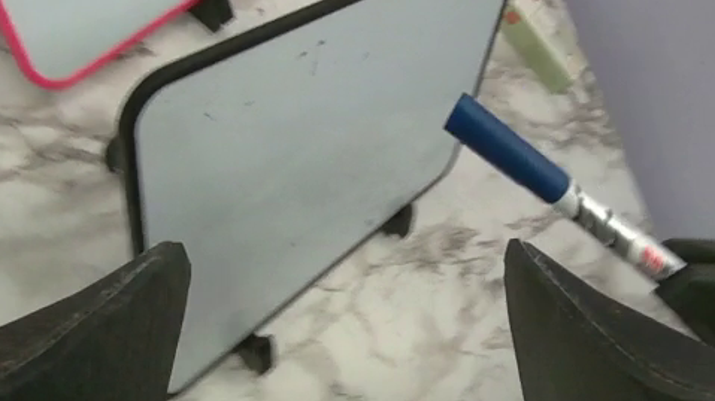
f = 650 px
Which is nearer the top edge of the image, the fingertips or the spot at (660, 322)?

The fingertips are closer to the top edge than the spot at (660, 322).

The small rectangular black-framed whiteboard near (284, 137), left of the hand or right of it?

Going by the photo, left.

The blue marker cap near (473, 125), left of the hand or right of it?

Going by the photo, right.

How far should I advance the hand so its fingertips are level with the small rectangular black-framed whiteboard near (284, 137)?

Roughly 12.8 centimeters ahead of the tips.

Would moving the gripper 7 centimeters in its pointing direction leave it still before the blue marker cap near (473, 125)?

No

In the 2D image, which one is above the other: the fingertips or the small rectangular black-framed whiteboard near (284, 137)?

The small rectangular black-framed whiteboard near (284, 137) appears above the fingertips in the 2D image.

